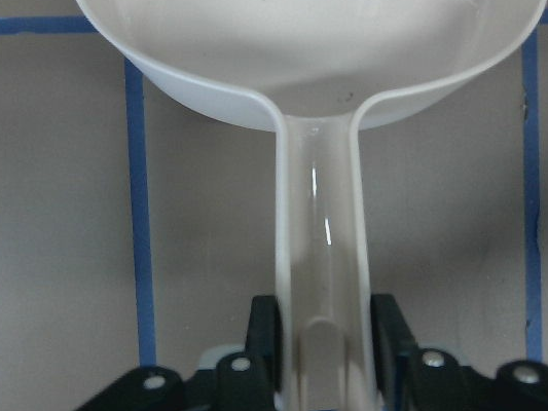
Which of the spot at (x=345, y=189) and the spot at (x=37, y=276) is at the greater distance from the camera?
spot at (x=37, y=276)

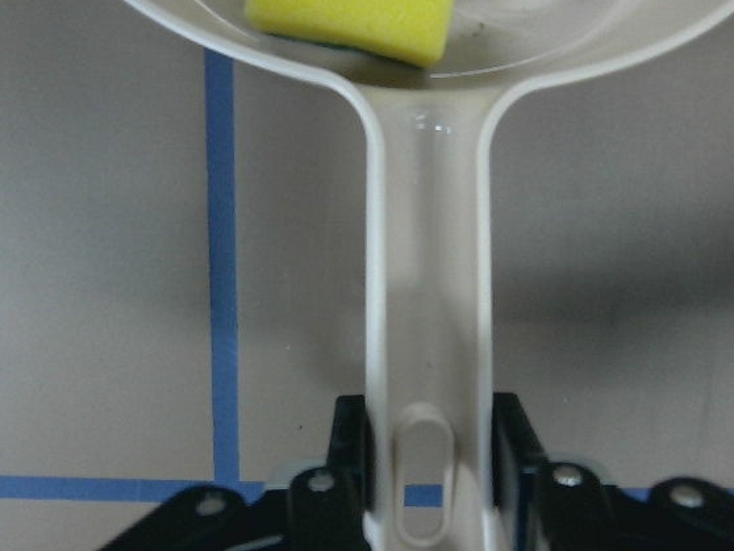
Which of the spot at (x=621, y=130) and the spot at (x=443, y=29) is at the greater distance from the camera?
spot at (x=621, y=130)

